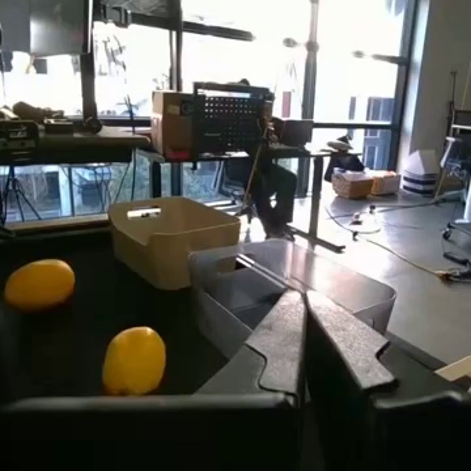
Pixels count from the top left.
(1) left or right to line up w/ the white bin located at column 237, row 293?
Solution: left
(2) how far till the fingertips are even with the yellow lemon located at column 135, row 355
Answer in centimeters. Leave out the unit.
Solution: 19.8
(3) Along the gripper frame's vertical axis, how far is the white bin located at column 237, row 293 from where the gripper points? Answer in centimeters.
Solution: down by 18.9
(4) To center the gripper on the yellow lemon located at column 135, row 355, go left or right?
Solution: left
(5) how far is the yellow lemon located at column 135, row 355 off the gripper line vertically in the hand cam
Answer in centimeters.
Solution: down by 15.9
